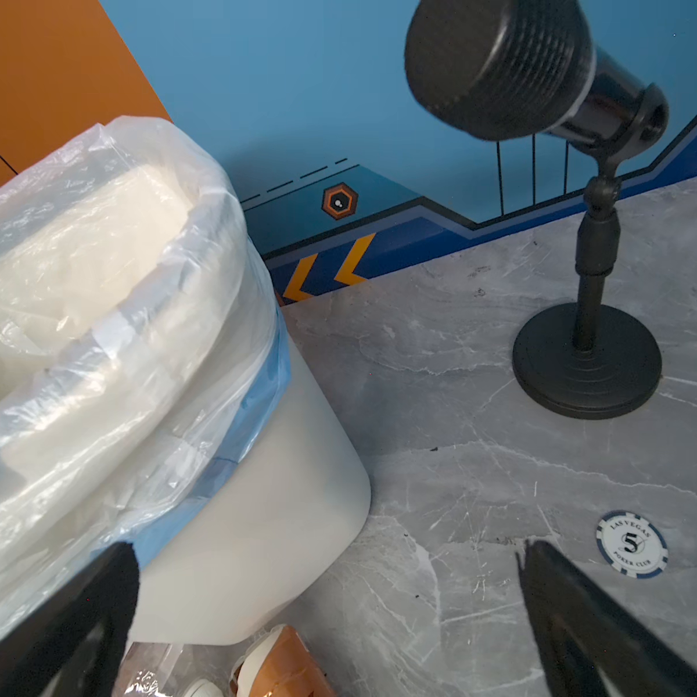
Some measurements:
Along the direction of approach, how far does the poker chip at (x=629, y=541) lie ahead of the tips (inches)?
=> 4.8in
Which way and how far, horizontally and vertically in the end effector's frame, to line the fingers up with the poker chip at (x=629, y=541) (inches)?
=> right by 8.4in; down by 6.1in
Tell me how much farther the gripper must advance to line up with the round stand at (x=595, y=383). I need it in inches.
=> 8.5in
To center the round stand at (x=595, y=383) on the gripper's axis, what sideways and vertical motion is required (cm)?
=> right by 23.0cm; down by 9.4cm
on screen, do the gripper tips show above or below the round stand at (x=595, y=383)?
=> below
